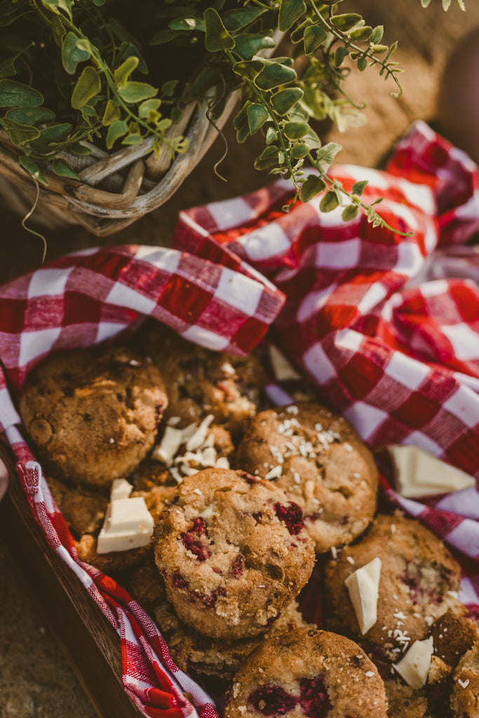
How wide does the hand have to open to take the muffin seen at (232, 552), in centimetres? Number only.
6.9
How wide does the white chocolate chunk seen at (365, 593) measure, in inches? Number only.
0.5
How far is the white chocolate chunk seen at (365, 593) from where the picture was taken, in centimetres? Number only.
32.6
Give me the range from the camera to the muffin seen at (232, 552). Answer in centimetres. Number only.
30.4
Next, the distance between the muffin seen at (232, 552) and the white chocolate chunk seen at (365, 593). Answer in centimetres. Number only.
6.7
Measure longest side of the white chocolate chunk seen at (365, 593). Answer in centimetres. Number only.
3.2
